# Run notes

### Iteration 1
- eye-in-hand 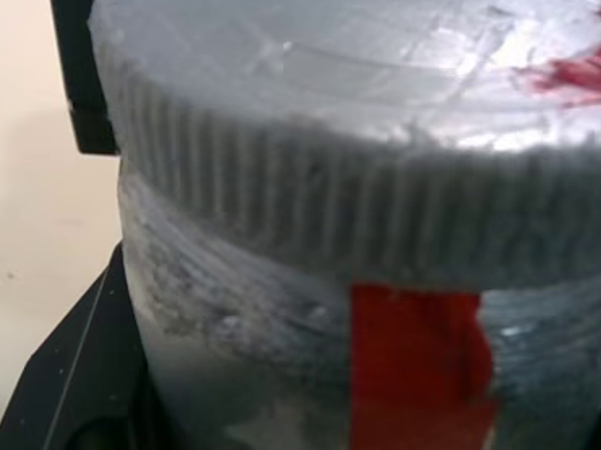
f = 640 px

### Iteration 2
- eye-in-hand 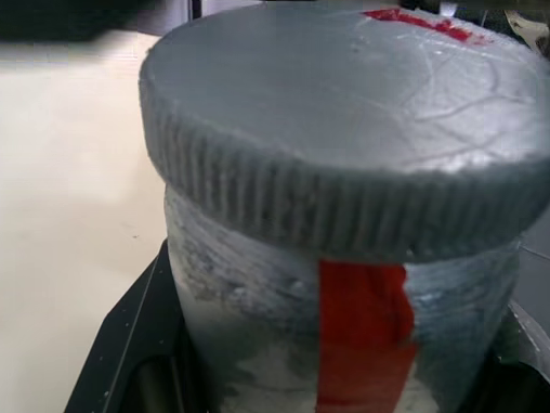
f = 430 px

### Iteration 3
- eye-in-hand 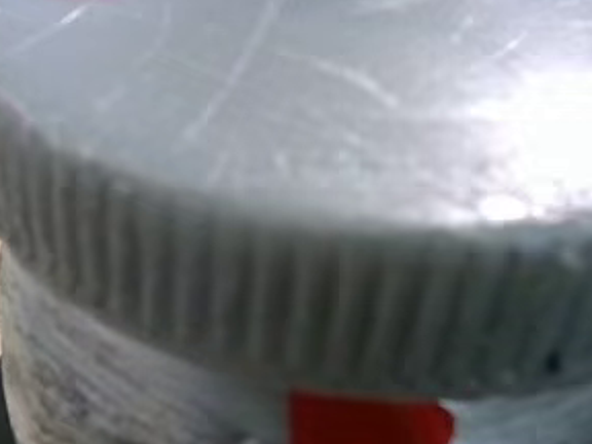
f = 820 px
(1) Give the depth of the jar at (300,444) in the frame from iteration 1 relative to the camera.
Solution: about 6 centimetres
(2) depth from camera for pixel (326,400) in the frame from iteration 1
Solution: about 6 centimetres
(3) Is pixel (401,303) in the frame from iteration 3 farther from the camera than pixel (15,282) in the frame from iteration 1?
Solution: no
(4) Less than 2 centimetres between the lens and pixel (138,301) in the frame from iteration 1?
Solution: no
